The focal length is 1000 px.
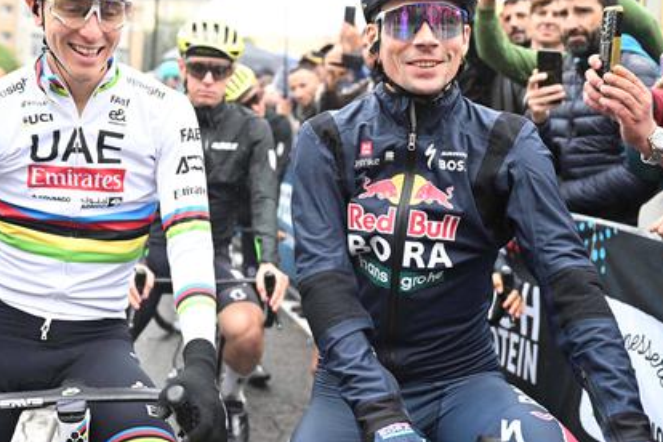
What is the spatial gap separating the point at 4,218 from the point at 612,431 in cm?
202

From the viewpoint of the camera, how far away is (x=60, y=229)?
10.8 ft

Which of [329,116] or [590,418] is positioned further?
[590,418]

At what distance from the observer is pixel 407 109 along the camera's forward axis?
3.24m

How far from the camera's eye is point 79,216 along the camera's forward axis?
10.8ft

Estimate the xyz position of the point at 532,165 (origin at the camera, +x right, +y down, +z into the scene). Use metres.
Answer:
(0.62, -0.17, 3.14)

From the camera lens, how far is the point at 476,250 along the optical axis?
3.25 metres

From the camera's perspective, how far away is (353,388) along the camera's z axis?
2.83m

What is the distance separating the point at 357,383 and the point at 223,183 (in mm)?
3395

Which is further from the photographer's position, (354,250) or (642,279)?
(642,279)

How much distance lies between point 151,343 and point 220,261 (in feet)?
8.69

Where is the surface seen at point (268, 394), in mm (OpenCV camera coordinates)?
(-461, 1260, 7294)

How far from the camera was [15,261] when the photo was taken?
3.34m

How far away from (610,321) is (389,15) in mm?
1162

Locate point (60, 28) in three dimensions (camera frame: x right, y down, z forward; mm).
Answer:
(-883, -629, 3193)

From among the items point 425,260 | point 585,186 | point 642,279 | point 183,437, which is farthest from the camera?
point 585,186

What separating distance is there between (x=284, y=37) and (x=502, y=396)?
34.2ft

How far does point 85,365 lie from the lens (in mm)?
3259

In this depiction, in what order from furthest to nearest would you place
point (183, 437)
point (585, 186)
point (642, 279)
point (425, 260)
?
point (585, 186)
point (642, 279)
point (425, 260)
point (183, 437)

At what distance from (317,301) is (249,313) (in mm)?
2555

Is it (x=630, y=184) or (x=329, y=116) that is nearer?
(x=329, y=116)

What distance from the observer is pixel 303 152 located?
3.31 meters

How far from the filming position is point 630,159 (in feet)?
14.8
